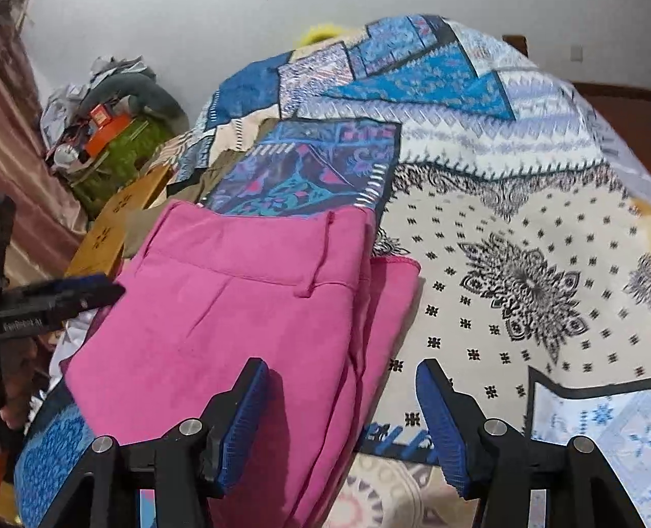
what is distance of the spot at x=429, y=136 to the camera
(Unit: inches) The depth is 11.8 inches.
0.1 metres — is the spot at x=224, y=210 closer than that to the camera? nope
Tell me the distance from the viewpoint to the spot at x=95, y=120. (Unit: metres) Maybe 1.186 metres.
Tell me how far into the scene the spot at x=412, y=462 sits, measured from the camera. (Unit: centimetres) 10.0 centimetres.
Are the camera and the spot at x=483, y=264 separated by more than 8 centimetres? yep
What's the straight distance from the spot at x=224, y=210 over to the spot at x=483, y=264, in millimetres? They're about 259 millimetres apart.
